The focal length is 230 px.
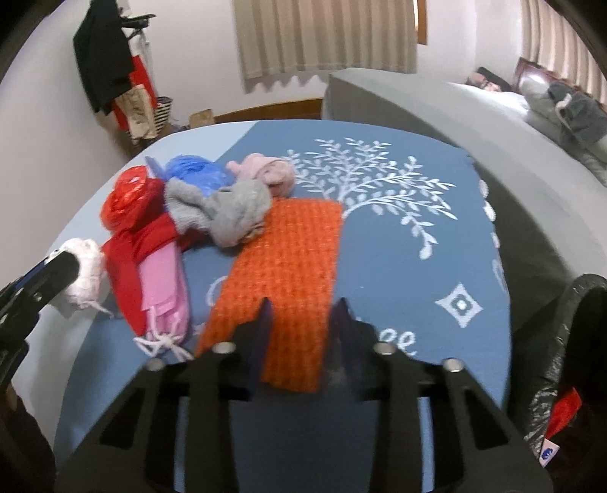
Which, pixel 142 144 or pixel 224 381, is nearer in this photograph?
pixel 224 381

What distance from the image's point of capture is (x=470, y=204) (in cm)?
18.3

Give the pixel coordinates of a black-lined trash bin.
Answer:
(569, 364)

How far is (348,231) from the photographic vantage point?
0.170 metres

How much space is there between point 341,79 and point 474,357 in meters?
1.461

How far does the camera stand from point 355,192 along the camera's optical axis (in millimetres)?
200

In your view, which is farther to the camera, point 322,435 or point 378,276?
point 378,276

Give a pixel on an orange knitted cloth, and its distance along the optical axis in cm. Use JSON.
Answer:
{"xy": [285, 273], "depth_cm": 13.4}

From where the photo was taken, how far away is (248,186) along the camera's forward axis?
139 mm

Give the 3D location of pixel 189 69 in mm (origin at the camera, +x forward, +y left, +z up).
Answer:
(1328, 967, 1499)

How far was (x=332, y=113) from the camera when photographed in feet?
4.462

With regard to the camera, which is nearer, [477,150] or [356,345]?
[356,345]

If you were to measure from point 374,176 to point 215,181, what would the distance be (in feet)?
0.491

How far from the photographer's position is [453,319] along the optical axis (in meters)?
0.116

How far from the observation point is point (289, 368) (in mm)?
103

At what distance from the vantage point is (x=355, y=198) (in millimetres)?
194

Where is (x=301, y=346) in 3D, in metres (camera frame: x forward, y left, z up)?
(0.108, 0.002, -0.048)

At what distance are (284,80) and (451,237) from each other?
204.9 cm

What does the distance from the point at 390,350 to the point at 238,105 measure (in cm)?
217.4

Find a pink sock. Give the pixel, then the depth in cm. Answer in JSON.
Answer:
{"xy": [269, 173], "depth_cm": 17.2}
